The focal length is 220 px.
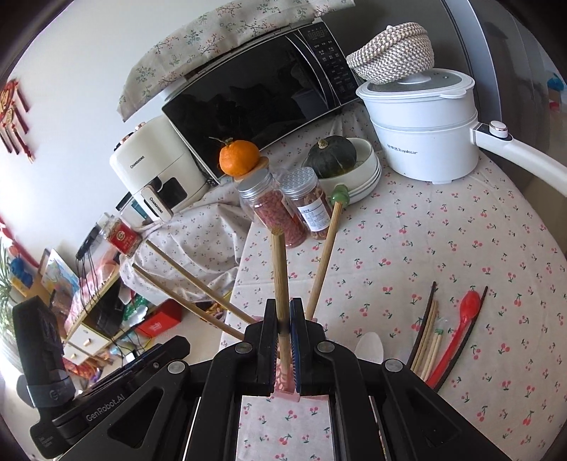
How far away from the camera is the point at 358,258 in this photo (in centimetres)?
32.4

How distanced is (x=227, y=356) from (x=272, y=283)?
11.93 inches

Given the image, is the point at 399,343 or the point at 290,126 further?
the point at 290,126

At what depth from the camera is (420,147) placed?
0.28m

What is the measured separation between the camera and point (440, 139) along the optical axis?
24.4 centimetres

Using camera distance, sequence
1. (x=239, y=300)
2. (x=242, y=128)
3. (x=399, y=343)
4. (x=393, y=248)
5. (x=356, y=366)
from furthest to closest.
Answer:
(x=242, y=128) → (x=239, y=300) → (x=393, y=248) → (x=399, y=343) → (x=356, y=366)

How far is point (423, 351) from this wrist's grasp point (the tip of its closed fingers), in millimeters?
185

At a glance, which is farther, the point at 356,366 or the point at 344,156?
the point at 344,156

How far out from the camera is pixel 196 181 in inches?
22.75

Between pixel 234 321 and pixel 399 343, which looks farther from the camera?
pixel 234 321

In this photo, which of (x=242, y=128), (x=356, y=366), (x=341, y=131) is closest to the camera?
(x=356, y=366)

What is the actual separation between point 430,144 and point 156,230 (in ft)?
2.38

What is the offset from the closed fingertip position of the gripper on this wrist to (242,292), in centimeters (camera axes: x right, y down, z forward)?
(-8.0, 4.4, 26.8)

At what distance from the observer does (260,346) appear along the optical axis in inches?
3.31

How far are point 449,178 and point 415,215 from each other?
0.11 metres

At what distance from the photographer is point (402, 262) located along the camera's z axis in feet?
0.92

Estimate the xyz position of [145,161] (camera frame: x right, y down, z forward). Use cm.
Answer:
(-37.9, -23.7, 46.8)

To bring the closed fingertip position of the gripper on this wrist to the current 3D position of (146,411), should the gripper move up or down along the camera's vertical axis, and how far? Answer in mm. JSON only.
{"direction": "down", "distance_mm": 18}

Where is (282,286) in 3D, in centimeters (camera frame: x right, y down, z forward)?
(-0.1, 1.8, 10.5)

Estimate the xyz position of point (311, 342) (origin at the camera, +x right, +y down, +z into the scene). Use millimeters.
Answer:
(11, 39, 86)

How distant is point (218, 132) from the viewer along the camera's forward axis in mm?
441

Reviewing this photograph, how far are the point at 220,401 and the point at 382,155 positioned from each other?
0.54m

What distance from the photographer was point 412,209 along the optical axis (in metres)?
0.32

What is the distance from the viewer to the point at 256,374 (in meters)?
0.07

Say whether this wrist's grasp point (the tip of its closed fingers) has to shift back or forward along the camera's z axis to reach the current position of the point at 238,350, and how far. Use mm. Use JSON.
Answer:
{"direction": "back", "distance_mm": 51}

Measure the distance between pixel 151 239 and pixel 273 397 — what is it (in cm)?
59.3

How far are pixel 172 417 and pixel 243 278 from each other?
1.246 feet
